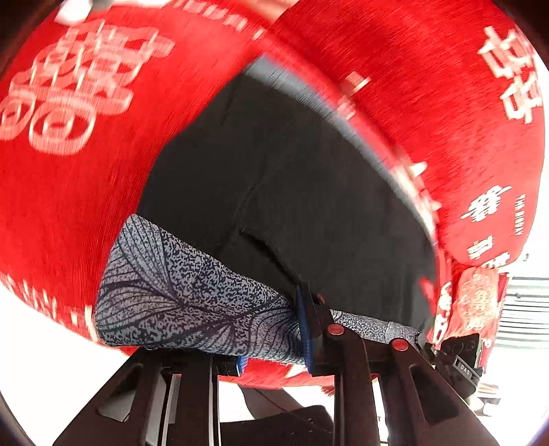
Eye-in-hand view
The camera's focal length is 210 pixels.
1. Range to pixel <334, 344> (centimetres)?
7.4 cm.
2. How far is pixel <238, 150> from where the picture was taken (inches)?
7.4 in.
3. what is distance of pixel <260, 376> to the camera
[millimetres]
213 mm.
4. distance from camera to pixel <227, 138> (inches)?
7.3 in.
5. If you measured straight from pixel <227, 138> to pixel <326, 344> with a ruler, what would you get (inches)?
7.3 in.
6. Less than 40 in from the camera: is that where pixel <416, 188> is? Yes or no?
Yes.
